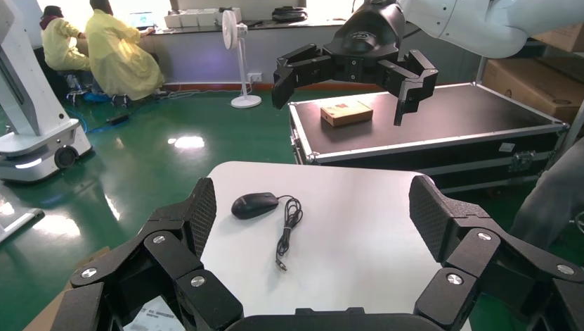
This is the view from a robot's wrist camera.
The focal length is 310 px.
Q: distance camera the surface at (8,57)
Answer in m.
A: 2.00 metres from the camera.
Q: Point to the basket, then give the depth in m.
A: I can't tell, because I don't see any basket.
Q: Checking: how far is the surface at (291,34) from my camera right now in m?
A: I'd estimate 3.50 metres.
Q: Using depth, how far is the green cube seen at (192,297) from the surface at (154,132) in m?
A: This photo doesn't show any green cube.
